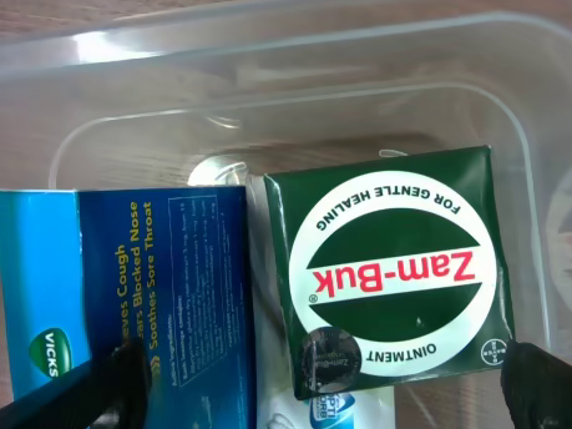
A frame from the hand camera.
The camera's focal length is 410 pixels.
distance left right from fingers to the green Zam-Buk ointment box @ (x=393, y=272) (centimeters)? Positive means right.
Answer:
1.5
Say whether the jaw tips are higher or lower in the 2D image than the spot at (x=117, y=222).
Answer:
lower
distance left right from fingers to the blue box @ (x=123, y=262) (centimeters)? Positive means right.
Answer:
-4.6
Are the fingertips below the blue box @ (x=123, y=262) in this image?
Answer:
yes
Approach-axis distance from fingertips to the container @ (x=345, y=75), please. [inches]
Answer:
3.8
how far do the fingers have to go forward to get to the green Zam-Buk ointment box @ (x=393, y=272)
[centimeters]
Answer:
1.8
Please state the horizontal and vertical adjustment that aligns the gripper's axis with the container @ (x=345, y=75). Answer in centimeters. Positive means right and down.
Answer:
(0.4, -5.3)
